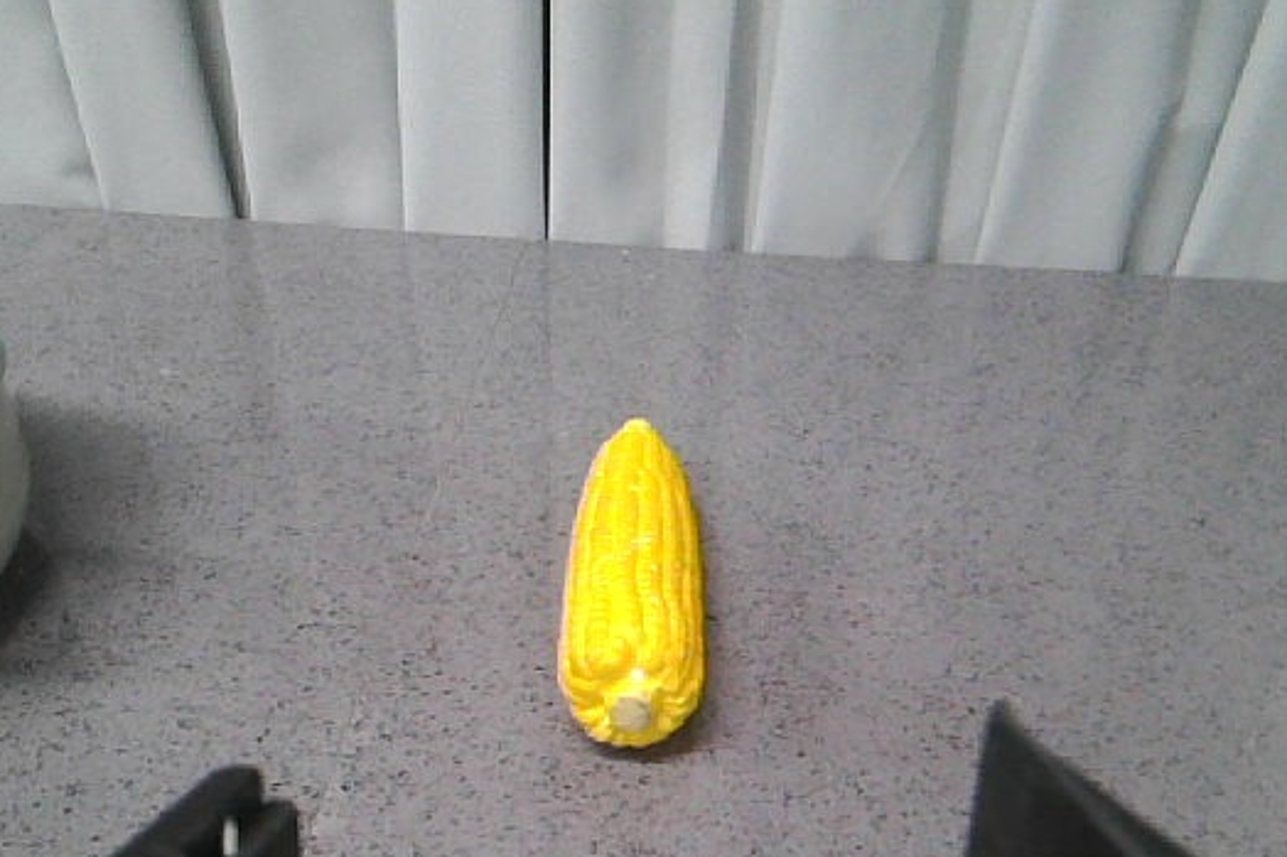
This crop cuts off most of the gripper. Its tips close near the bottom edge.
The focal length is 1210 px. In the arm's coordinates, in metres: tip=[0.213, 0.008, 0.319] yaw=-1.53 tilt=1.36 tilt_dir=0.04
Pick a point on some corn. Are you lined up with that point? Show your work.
Corn: at (629, 644)
Spot straight below the gripper: below the image
Error right in the image ≈ 0.001 m
Error up in the image ≈ 0.220 m
Image right, in the arm's axes = (cos(yaw), sin(yaw)) = (cos(-1.53), sin(-1.53)) = (0.041, -0.999)
Image up, in the arm's axes = (-sin(yaw), cos(yaw)) = (0.999, 0.041)
Move = error right · image right + error up · image up = 0.001 · (0.041, -0.999) + 0.220 · (0.999, 0.041) = (0.220, 0.008) m
Goal = tip + move = (0.213, 0.008) + (0.220, 0.008) = (0.433, 0.016) m
Distance to move = √(0.220² + 0.008²) = 0.220 m
Lined up (within 0.02 m)? 0.220 ≥ 0.02, so no
